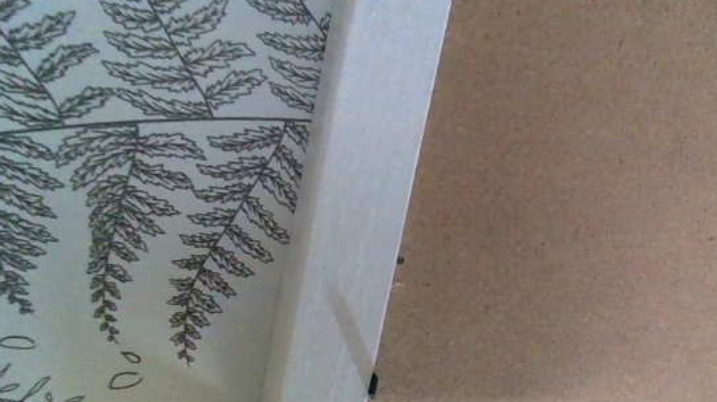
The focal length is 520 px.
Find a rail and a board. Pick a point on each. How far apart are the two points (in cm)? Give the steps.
Rail: at (348, 284), depth ≈ 9.7 cm
Board: at (626, 218), depth ≈ 11.5 cm
Gap in the image plane ≈ 6.1 cm
Depth gap = 11.5 - 9.7 = 1.8 cm
Total distance = sqrt(gap in the image plane^2 + depth gap^2) = sqrt(6.1^2 + 1.8^2) = 6.4 cm
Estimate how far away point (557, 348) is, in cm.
11.5
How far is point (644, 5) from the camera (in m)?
0.105
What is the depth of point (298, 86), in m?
0.088
